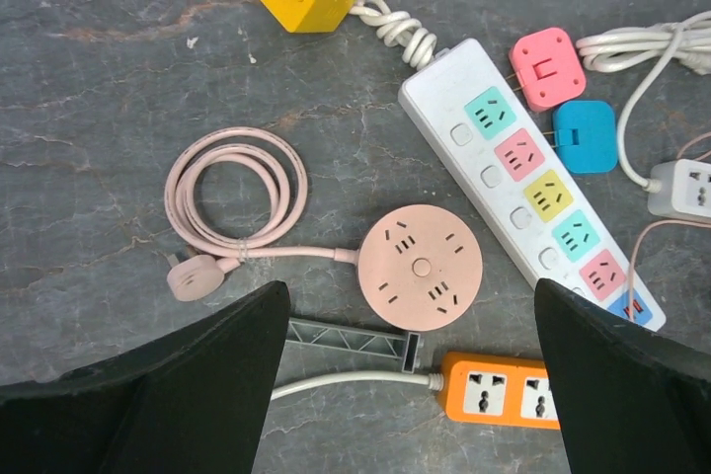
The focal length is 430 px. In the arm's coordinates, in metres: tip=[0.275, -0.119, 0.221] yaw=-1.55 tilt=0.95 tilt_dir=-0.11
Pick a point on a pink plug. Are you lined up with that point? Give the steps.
Pink plug: pixel (543, 56)
Where the gripper would land if lowered straight down: (371, 274)
Error right in the image ≈ 0.152 m
Error up in the image ≈ 0.189 m
Image right, in the arm's axes = (cos(yaw), sin(yaw)) = (cos(-1.55), sin(-1.55)) = (0.021, -1.000)
Image up, in the arm's axes = (-sin(yaw), cos(yaw)) = (1.000, 0.021)
Move = error right * image right + error up * image up = 0.152 * (0.021, -1.000) + 0.189 * (1.000, 0.021) = (0.192, -0.148) m
Goal = tip + move = (0.275, -0.119) + (0.192, -0.148) = (0.467, -0.267) m
Distance to move = sqrt(0.192^2 + (-0.148)^2) = 0.242 m
Lined up (within 0.02 m)? 0.242 >= 0.02, so no
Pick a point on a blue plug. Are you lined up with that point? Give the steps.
Blue plug: pixel (585, 118)
Where the gripper would land if lowered straight down: (371, 274)
Error right in the image ≈ 0.191 m
Error up in the image ≈ 0.137 m
Image right, in the arm's axes = (cos(yaw), sin(yaw)) = (cos(-1.55), sin(-1.55)) = (0.021, -1.000)
Image up, in the arm's axes = (-sin(yaw), cos(yaw)) = (1.000, 0.021)
Move = error right * image right + error up * image up = 0.191 * (0.021, -1.000) + 0.137 * (1.000, 0.021) = (0.141, -0.188) m
Goal = tip + move = (0.275, -0.119) + (0.141, -0.188) = (0.416, -0.307) m
Distance to move = sqrt(0.141^2 + (-0.188)^2) = 0.235 m
Lined up (within 0.02 m)? 0.235 >= 0.02, so no
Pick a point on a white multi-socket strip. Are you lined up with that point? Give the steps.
White multi-socket strip: pixel (459, 103)
Where the gripper would land if lowered straight down: (371, 274)
Error right in the image ≈ 0.071 m
Error up in the image ≈ 0.139 m
Image right, in the arm's axes = (cos(yaw), sin(yaw)) = (cos(-1.55), sin(-1.55)) = (0.021, -1.000)
Image up, in the arm's axes = (-sin(yaw), cos(yaw)) = (1.000, 0.021)
Move = error right * image right + error up * image up = 0.071 * (0.021, -1.000) + 0.139 * (1.000, 0.021) = (0.140, -0.068) m
Goal = tip + move = (0.275, -0.119) + (0.140, -0.068) = (0.415, -0.187) m
Distance to move = sqrt(0.140^2 + (-0.068)^2) = 0.156 m
Lined up (within 0.02 m)? 0.156 >= 0.02, so no
